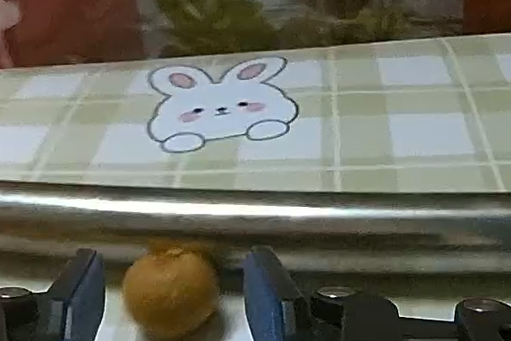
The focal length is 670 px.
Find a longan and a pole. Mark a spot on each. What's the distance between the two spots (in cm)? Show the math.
Longan: pixel (171, 290), depth ≈ 20.1 cm
Pole: pixel (294, 210), depth ≈ 21.4 cm
Difference in the image plane ≈ 4.6 cm
Depth difference = 21.4 − 20.1 = 1.3 cm
Total distance = √(difference in the image plane² + depth difference²) = √(4.6² + 1.3²) = 4.8 cm
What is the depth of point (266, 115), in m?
0.32
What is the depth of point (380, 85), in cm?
32.8
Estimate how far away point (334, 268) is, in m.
0.21
